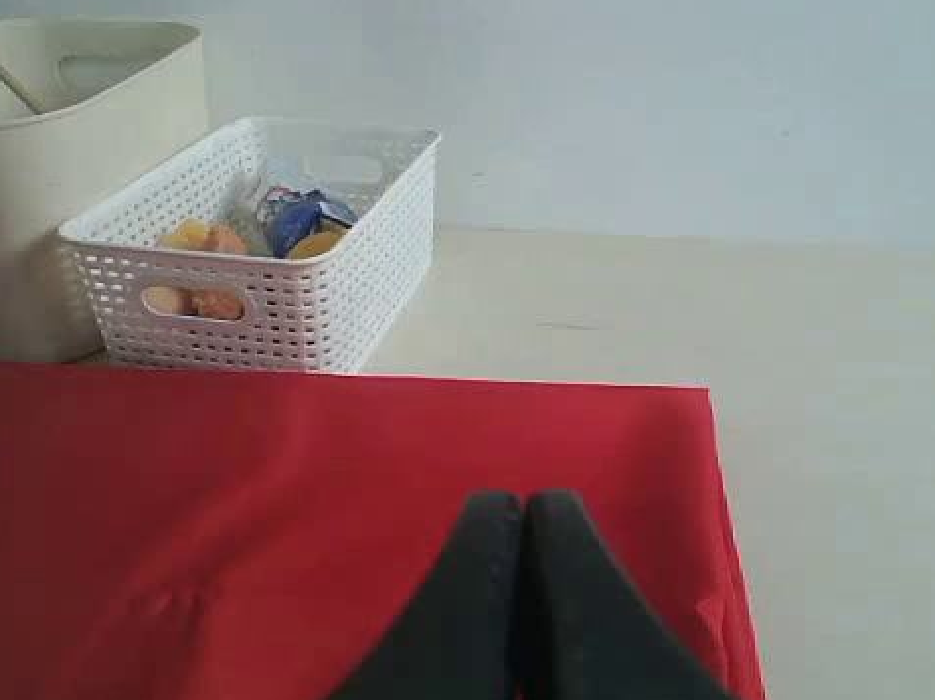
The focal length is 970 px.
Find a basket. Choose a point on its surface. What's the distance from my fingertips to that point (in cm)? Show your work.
Where the fingertips would meet: pixel (528, 565), depth ≈ 12.0 cm
Basket: pixel (319, 311), depth ≈ 48.1 cm
Forward = object depth − fingertip depth = 48.1 − 12.0 = 36.1 cm
Right of the fingertips ≈ -9.8 cm
Down from the fingertips ≈ -2.4 cm
Distance = √(forward² + right² + down²) = √(36.1² + (-9.8)² + (-2.4)²) = 37.5 cm
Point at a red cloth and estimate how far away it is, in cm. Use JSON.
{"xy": [145, 562], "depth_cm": 39.4}
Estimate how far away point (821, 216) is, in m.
0.666
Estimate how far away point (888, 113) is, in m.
0.623
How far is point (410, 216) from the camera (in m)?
0.581
